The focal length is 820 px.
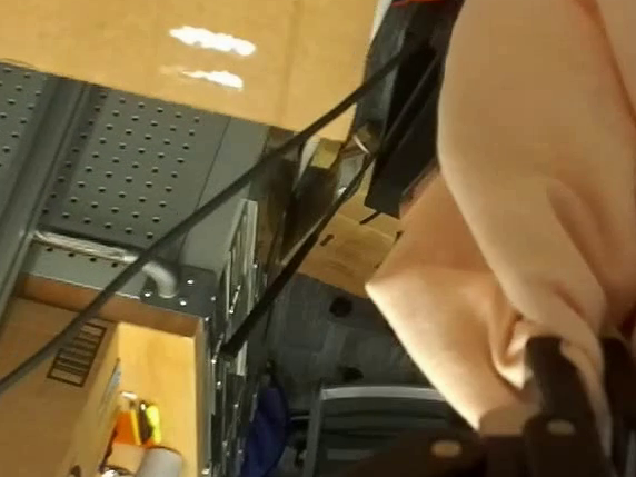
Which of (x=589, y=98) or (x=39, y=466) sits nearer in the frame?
(x=589, y=98)

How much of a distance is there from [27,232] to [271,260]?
2.375 ft

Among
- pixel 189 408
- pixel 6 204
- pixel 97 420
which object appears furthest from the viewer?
pixel 189 408

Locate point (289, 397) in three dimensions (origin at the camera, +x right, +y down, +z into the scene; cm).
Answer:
(-10.9, 64.3, 331.0)

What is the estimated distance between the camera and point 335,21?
38.5cm

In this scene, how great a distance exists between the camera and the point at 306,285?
8.680 ft

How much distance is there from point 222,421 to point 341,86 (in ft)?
4.065

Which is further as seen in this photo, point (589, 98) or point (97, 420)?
point (97, 420)

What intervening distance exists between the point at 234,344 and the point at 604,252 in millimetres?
1145

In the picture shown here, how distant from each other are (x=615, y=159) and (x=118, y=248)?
90.0cm

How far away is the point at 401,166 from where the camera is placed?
140.9cm

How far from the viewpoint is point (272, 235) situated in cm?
161.6

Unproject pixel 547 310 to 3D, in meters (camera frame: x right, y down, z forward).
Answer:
(0.042, 0.013, 0.146)

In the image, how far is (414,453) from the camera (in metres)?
0.116

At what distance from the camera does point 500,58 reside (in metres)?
0.161

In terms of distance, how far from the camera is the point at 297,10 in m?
0.384

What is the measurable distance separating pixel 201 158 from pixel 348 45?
76.8 centimetres

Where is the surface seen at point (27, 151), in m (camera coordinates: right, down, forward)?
(-0.319, -0.095, 0.970)

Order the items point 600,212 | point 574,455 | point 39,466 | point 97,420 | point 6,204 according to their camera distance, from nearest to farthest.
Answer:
point 574,455, point 600,212, point 39,466, point 6,204, point 97,420

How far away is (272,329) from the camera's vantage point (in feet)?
9.755

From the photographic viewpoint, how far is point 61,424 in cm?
90.1

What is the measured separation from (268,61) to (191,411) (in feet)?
2.823

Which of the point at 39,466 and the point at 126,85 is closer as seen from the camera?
the point at 126,85
